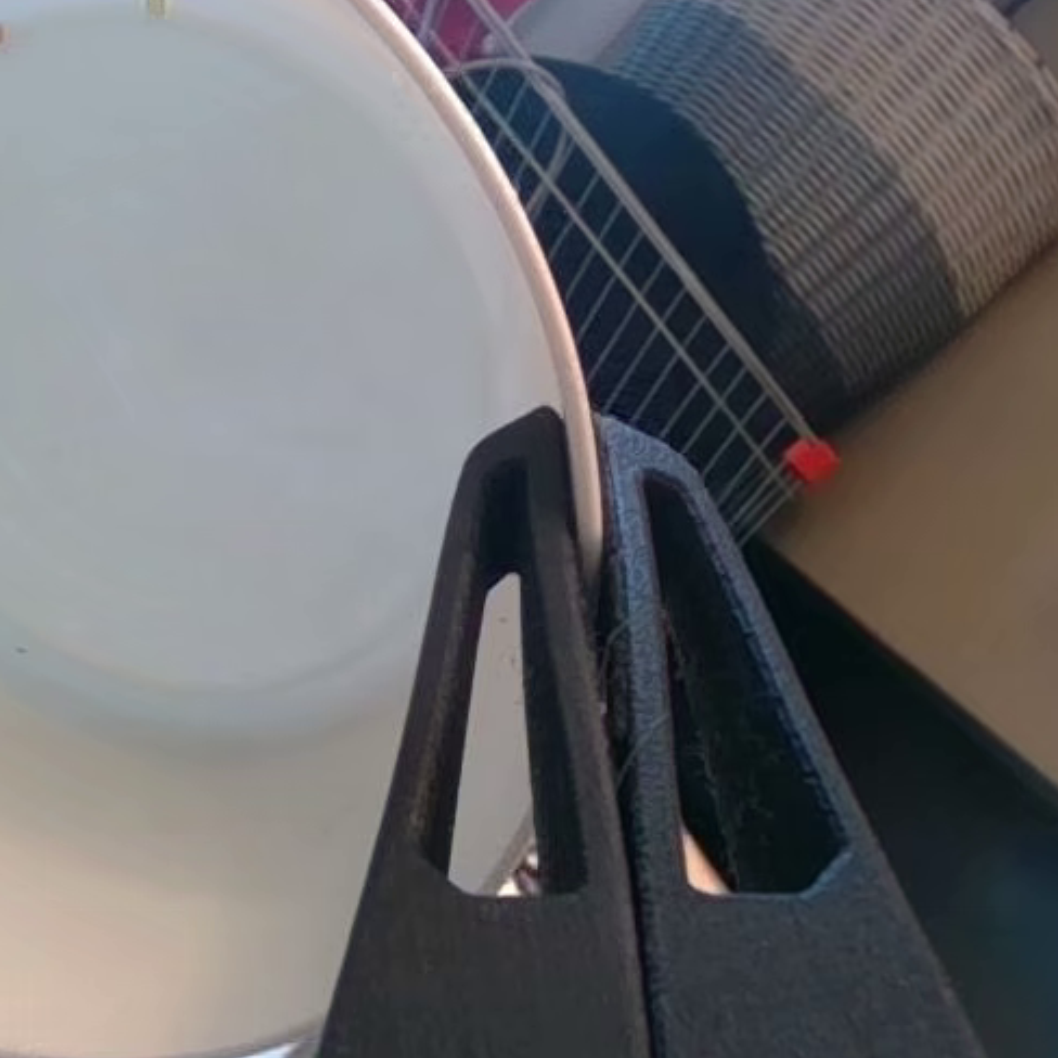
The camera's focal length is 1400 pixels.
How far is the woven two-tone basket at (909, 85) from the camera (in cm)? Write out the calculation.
Actual span ~ 23.4 cm
Edges: (740, 181), (1010, 28)
Apparent span = sqrt((1010 - 740)**2 + (181 - 28)**2) = 310 px
Depth = focal length * actual span / apparent span = 1400 * 23.4 / 310 = 105.7 cm
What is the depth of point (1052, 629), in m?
0.940
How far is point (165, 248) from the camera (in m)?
0.152
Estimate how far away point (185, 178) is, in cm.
14.7
